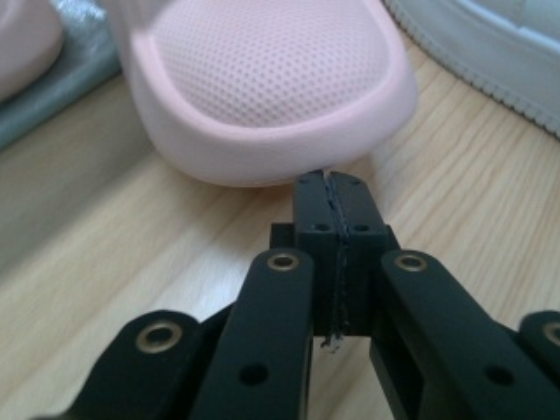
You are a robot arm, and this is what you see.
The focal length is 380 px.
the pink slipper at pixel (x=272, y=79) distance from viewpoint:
10.1 cm
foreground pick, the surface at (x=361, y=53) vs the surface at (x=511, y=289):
the surface at (x=361, y=53)
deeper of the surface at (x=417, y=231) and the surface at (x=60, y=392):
the surface at (x=417, y=231)
